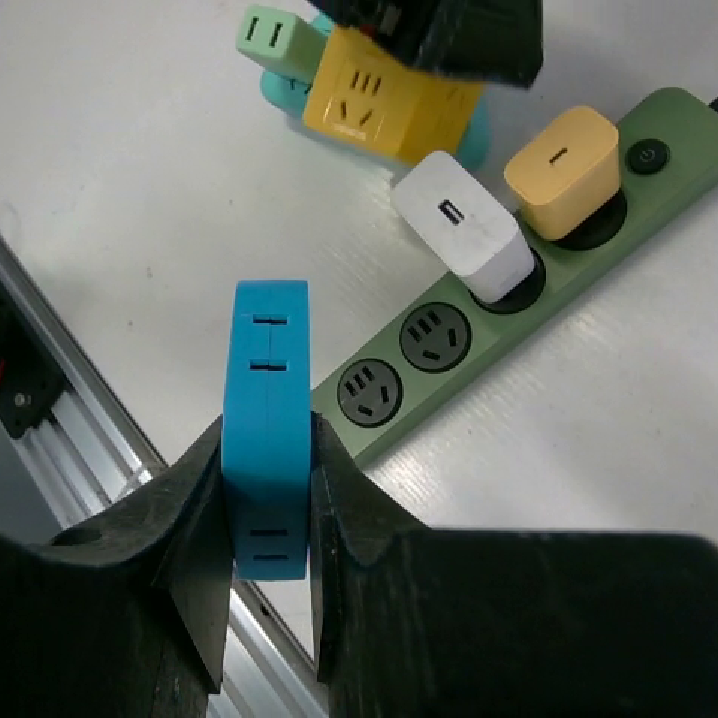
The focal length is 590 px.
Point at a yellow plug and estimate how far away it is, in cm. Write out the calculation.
Pixel: (404, 112)
Edge pixels: (318, 72), (462, 133)
Size in the image = √((462 − 318)² + (133 − 72)²) = 156 px
True size ≈ 7.6 cm
Depth = focal length × true size / size in the image = 590 × 7.6 / 156 = 28.7 cm
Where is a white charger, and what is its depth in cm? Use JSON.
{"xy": [453, 213], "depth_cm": 24.3}
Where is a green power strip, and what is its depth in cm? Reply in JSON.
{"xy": [380, 389], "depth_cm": 30.8}
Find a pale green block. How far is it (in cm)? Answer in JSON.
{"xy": [274, 38], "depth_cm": 30.9}
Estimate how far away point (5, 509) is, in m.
0.481
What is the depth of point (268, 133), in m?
0.406
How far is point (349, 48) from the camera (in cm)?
27.0
